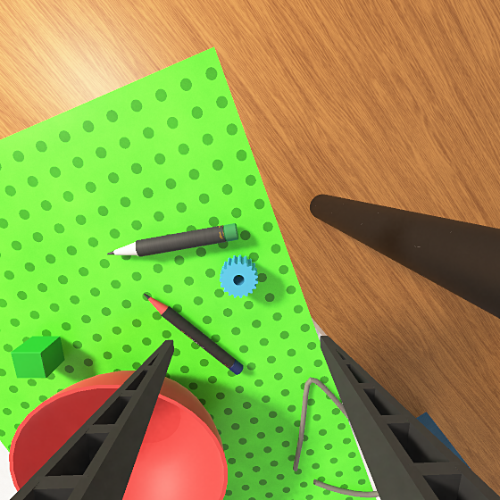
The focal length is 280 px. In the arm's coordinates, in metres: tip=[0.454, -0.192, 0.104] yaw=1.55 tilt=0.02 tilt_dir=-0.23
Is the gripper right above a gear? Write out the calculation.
Gear: at (238, 282)
Where the gripper would land: (246, 286)
Offset right in the image: about -0.007 m
Offset up in the image: about 0.001 m
Image right, in the arm's axes = (cos(yaw), sin(yaw)) = (cos(1.55), sin(1.55)) = (0.021, 1.000)
Image up, in the arm's axes = (-sin(yaw), cos(yaw)) = (-1.000, 0.021)
Move = offset right * image right + offset up * image up = -0.007 * (0.021, 1.000) + 0.001 * (-1.000, 0.021) = (-0.001, -0.007) m
New position = tip + move = (0.454, -0.192) + (-0.001, -0.007) = (0.453, -0.199) m
Length of the move = sqrt((-0.001)^2 + (-0.007)^2) = 0.007 m
Lined up (within 0.02 m)? 0.007 < 0.02, so yes
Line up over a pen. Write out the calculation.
Pen: at (196, 336)
Where the gripper would land: (246, 286)
Offset right in the image: about -0.045 m
Offset up in the image: about -0.051 m
Image right, in the arm's axes = (cos(yaw), sin(yaw)) = (cos(1.55), sin(1.55)) = (0.021, 1.000)
Image up, in the arm's axes = (-sin(yaw), cos(yaw)) = (-1.000, 0.021)
Move = offset right * image right + offset up * image up = -0.045 * (0.021, 1.000) + (-0.051) * (-1.000, 0.021) = (0.050, -0.046) m
New position = tip + move = (0.454, -0.192) + (0.050, -0.046) = (0.504, -0.238) m
Length of the move = sqrt(0.050^2 + (-0.046)^2) = 0.068 m
Lined up before the move (within 0.02 m)? 0.068 >= 0.02, so no
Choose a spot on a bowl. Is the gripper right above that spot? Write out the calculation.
Bowl: at (164, 451)
Where the gripper would land: (246, 286)
Offset right in the image: about -0.086 m
Offset up in the image: about -0.183 m
Image right, in the arm's axes = (cos(yaw), sin(yaw)) = (cos(1.55), sin(1.55)) = (0.021, 1.000)
Image up, in the arm's axes = (-sin(yaw), cos(yaw)) = (-1.000, 0.021)
Move = offset right * image right + offset up * image up = -0.086 * (0.021, 1.000) + (-0.183) * (-1.000, 0.021) = (0.181, -0.090) m
New position = tip + move = (0.454, -0.192) + (0.181, -0.090) = (0.635, -0.282) m
Length of the move = sqrt(0.181^2 + (-0.090)^2) = 0.202 m
Lined up (within 0.02 m)? 0.202 >= 0.02, so no
